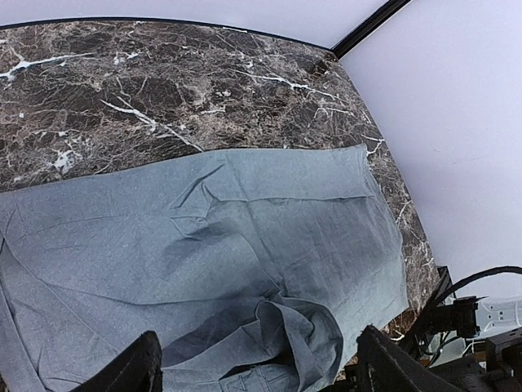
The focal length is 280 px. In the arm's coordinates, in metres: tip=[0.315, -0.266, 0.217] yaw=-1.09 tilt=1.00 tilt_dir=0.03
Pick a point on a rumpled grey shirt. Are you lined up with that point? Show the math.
Rumpled grey shirt: at (245, 237)
Where the gripper would land if it went straight down: (148, 325)
Error right in the picture ≈ 0.106 m
Error up in the picture ≈ 0.110 m
Picture right, in the arm's axes = (cos(yaw), sin(yaw)) = (cos(-1.09), sin(-1.09)) = (0.462, -0.887)
Picture up, in the arm's axes = (-sin(yaw), cos(yaw)) = (0.887, 0.462)
Move = error right × picture right + error up × picture up = 0.106 × (0.462, -0.887) + 0.110 × (0.887, 0.462) = (0.147, -0.043) m
New position = tip + move = (0.315, -0.266) + (0.147, -0.043) = (0.462, -0.309) m
Distance to move = √(0.147² + (-0.043)²) = 0.153 m
Lined up (within 0.02 m)? 0.153 ≥ 0.02, so no
